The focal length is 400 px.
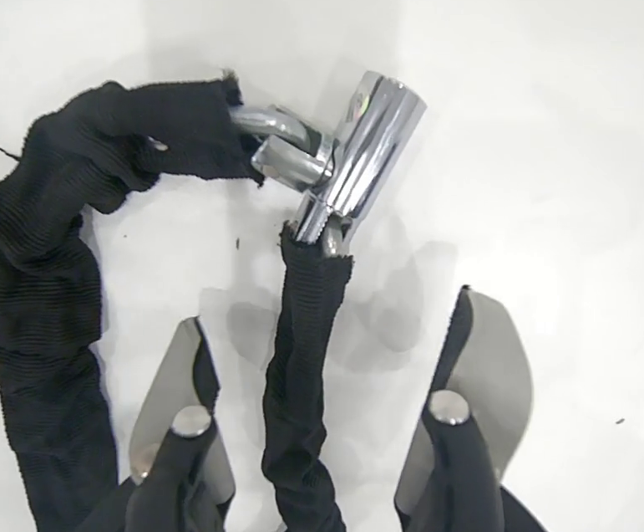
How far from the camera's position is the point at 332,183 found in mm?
115

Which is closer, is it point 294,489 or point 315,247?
point 315,247

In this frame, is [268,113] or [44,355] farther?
[44,355]

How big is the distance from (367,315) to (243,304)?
0.146 feet

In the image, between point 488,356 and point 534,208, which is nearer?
point 488,356

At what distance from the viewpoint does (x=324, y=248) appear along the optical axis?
0.387 feet

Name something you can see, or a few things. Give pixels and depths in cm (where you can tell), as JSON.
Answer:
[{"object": "black-sleeved chain", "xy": [43, 288]}, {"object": "chrome cylinder", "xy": [363, 154], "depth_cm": 11.4}]

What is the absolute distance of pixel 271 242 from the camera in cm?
13.6

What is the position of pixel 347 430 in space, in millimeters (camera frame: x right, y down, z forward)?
(9, 69, 162)

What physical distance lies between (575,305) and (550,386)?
0.118 ft

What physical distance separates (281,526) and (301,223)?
15.2 cm

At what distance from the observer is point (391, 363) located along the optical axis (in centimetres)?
15.1

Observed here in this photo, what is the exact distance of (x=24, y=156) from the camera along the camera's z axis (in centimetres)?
11.4

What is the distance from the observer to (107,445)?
0.157m

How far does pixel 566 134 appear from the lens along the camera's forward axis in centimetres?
12.4

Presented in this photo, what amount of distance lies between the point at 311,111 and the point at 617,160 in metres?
0.098

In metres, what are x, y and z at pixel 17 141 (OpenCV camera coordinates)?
(-0.093, -0.038, 0.125)

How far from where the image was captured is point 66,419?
0.467ft
